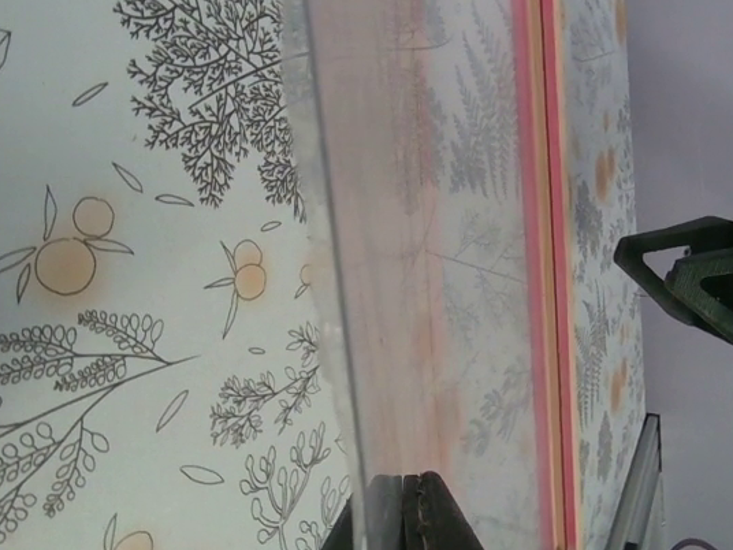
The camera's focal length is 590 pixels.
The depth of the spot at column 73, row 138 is 11 cm.
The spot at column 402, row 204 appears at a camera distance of 21 cm.
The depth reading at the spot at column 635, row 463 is 65 cm.
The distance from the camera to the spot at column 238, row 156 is 15 cm.
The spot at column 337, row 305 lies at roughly 18 cm from the camera.
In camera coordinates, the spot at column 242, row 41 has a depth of 15 cm.
